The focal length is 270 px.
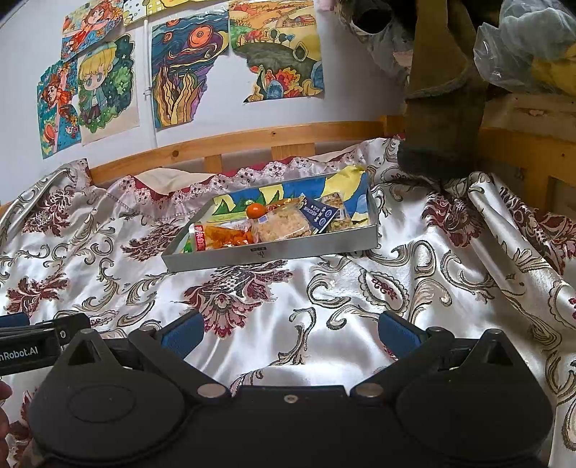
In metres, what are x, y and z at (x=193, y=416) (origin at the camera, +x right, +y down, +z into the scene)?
(-0.021, 0.035, 0.046)

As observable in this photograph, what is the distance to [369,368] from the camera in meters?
0.189

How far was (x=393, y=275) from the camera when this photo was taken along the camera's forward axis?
32.6 centimetres

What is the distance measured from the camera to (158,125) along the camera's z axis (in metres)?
0.697

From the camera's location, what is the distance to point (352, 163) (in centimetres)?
61.9

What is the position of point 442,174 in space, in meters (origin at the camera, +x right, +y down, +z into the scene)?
(0.240, -0.117, 0.367)

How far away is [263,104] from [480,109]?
0.587 meters

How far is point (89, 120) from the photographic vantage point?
0.650 metres

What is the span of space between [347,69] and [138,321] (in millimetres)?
812

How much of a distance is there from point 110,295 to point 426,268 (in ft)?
1.511

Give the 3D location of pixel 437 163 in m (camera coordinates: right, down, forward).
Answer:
(0.223, -0.129, 0.352)

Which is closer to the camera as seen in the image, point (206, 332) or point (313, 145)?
point (206, 332)

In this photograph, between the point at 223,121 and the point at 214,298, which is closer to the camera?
the point at 214,298

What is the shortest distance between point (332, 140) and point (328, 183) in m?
0.215

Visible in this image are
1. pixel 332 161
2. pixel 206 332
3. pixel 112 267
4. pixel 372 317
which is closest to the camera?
pixel 372 317

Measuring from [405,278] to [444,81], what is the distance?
0.284 meters

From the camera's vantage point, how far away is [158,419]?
4.1cm

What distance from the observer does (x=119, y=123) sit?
674mm

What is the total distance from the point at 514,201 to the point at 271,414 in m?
0.352

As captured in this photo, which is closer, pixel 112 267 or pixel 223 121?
pixel 112 267

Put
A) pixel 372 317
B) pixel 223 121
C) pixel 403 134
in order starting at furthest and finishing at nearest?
pixel 223 121, pixel 403 134, pixel 372 317

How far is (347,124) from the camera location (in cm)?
68.0

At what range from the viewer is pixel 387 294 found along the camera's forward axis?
0.927ft
